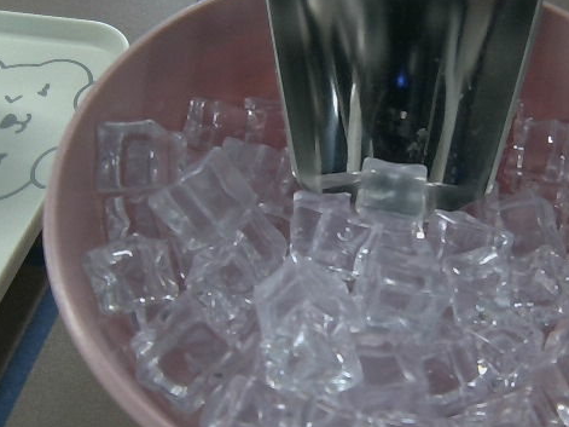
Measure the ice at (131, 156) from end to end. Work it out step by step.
Physical size ≈ 2.9 cm
Edges: (98, 156), (185, 156)
Size in the image = 185 - 98 = 87 px
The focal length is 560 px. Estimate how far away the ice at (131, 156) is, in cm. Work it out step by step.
Distance = focal length · physical size / size in the image = 560 · 2.9 / 87 = 18.7 cm
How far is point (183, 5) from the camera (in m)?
0.362
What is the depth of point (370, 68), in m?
0.190
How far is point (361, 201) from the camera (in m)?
0.195
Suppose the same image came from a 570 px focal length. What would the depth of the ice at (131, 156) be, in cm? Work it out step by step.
Distance = focal length · physical size / size in the image = 570 · 2.9 / 87 = 19.0 cm
